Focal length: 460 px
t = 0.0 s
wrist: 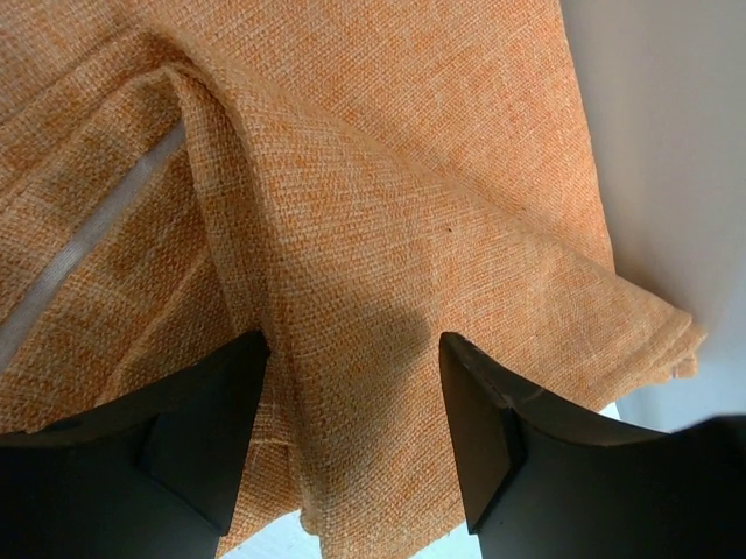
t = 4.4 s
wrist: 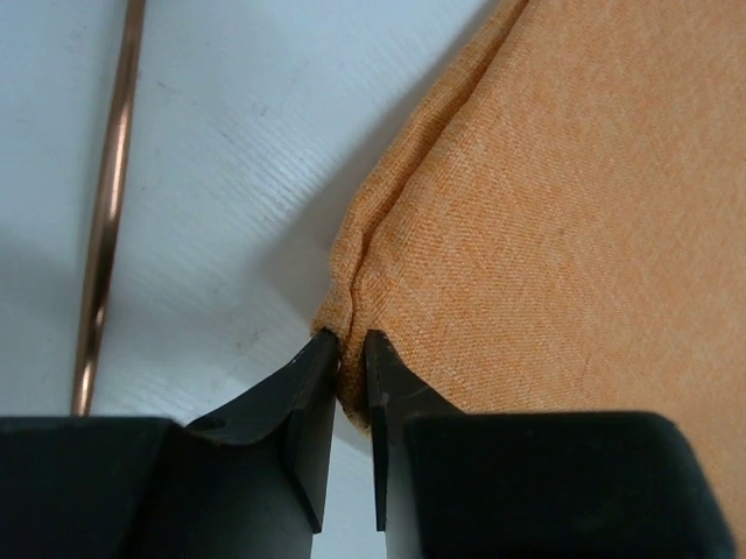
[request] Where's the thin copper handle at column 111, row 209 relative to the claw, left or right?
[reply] Left
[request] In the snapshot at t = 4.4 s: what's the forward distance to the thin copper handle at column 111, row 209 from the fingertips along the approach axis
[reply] 1.0 inches
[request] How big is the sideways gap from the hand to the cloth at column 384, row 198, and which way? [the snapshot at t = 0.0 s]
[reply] Right by 0.3 inches
